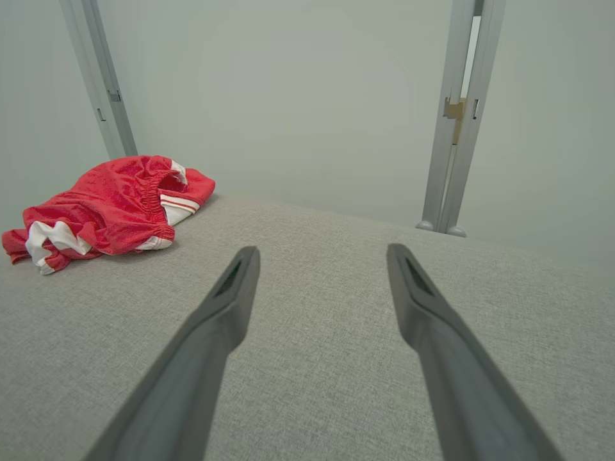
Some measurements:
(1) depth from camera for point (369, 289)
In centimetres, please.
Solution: 30.5 centimetres.
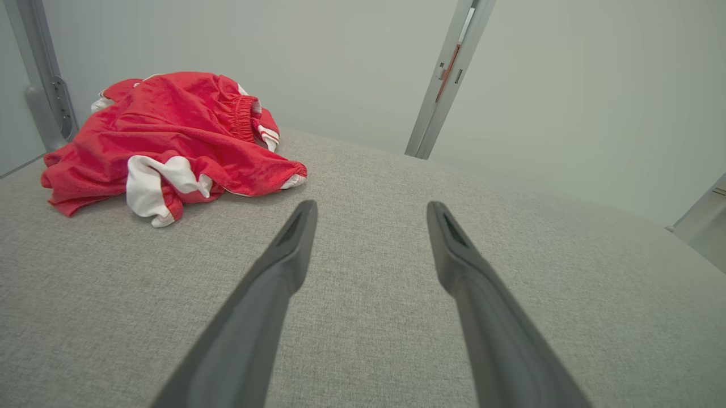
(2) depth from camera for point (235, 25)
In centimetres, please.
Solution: 64.4 centimetres.
